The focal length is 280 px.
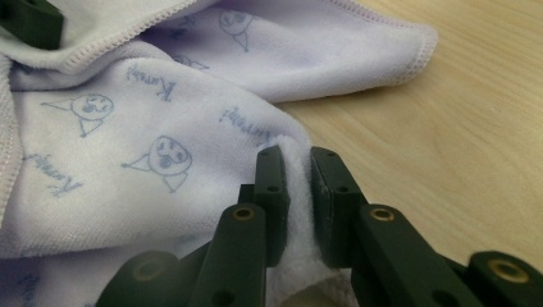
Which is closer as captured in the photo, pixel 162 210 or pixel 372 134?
pixel 162 210

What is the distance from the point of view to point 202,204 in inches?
3.68

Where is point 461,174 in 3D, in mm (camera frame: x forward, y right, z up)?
(122, 84, -9)

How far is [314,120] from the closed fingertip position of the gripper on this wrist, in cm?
3.7

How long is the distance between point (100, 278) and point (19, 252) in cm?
2.5

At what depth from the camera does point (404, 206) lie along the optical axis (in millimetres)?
119

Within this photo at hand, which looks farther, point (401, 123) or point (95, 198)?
point (401, 123)

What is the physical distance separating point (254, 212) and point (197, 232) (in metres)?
0.034

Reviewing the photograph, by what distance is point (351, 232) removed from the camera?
0.240 feet

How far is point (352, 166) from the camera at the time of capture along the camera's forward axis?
0.131 metres

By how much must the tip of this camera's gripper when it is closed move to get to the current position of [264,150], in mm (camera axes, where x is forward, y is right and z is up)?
(-16, -11, 8)

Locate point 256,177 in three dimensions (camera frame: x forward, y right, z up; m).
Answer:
(0.081, -0.004, -0.007)

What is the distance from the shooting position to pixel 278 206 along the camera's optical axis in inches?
2.90

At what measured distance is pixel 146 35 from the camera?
0.147 metres

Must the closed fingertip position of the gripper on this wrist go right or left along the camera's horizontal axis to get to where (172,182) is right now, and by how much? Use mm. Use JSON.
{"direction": "left", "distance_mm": 44}

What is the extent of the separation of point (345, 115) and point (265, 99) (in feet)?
0.143

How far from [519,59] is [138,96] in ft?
0.630

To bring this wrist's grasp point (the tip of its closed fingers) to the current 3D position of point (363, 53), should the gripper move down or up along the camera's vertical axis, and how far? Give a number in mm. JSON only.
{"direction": "up", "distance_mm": 53}

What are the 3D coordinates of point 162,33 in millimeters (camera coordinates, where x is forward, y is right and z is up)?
(148, -58, 64)

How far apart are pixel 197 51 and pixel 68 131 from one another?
0.071 m

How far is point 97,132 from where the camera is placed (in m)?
0.111

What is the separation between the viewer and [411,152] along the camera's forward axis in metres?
0.130

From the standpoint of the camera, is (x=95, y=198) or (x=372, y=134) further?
(x=372, y=134)

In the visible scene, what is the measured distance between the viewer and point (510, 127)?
0.424 ft

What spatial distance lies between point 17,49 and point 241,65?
0.094 metres
